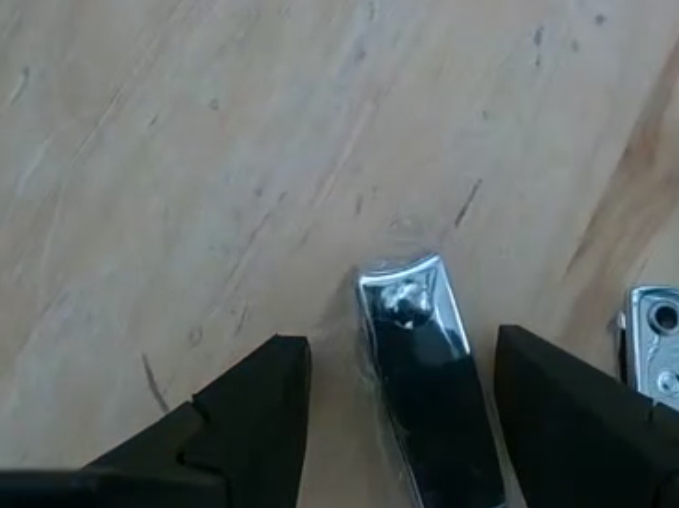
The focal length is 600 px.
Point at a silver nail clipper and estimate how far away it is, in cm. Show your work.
Location: (420, 364)
Edges: (385, 433), (486, 408)
Span in pixels = √((486 - 385)² + (433 - 408)²) = 104 px
Actual span ≈ 1.7 cm
Distance from the camera = focal length · actual span / span in pixels = 600 · 1.7 / 104 = 9.8 cm
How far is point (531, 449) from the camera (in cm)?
8.8
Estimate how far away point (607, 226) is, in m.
0.103
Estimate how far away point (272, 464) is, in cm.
7.6
